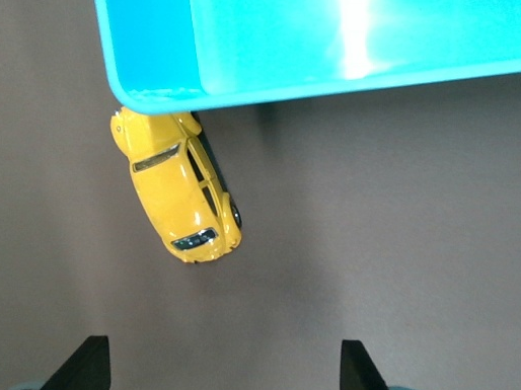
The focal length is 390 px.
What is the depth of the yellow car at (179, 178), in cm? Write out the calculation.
Physical span ~ 4.7 cm
Edge pixels: (139, 196), (214, 163)
Apparent span = sqrt((214 - 139)**2 + (196 - 163)**2) = 82 px
Depth = focal length * physical span / apparent span = 390 * 4.7 / 82 = 22.4 cm
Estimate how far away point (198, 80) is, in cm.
22.6
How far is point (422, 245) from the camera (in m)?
0.24
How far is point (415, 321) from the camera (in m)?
0.25
